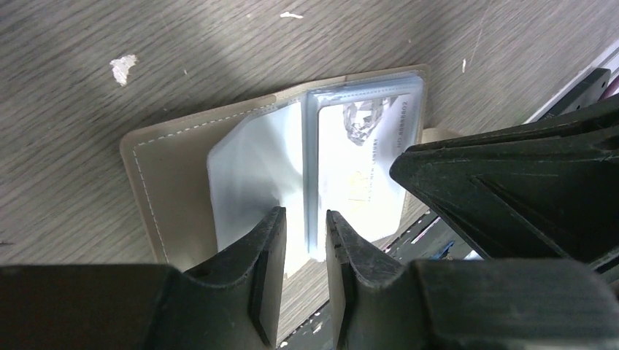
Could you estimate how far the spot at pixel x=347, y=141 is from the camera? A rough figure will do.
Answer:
about 0.15m
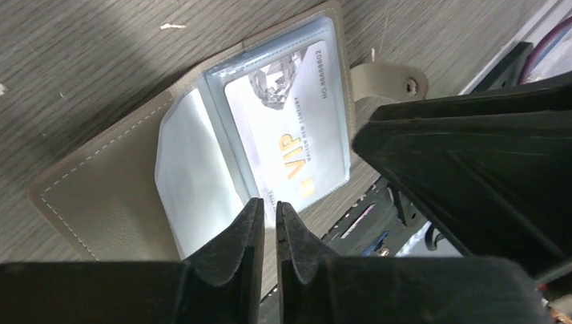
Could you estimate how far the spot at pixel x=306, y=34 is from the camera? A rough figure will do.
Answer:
about 0.16m
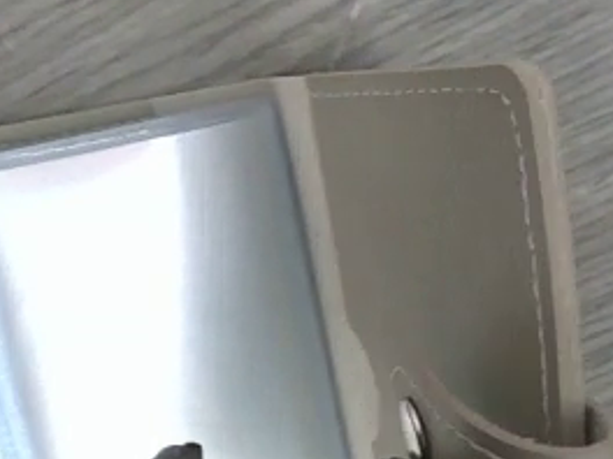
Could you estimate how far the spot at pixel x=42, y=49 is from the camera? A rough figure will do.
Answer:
about 0.19m
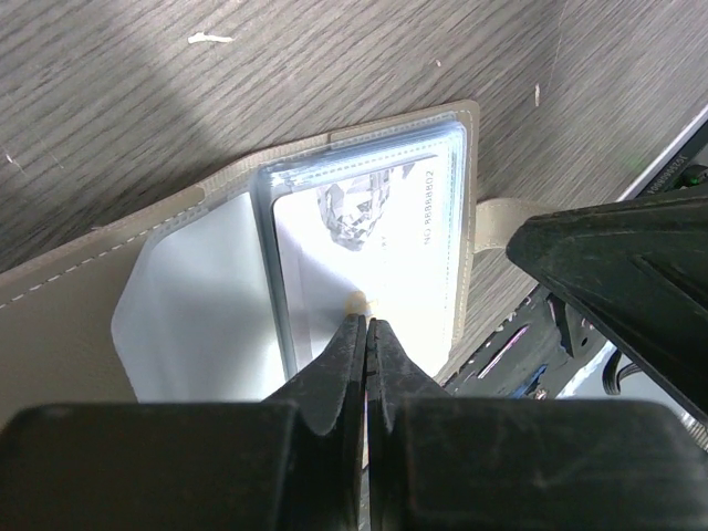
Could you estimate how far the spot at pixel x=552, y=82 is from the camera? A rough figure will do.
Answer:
about 0.18m
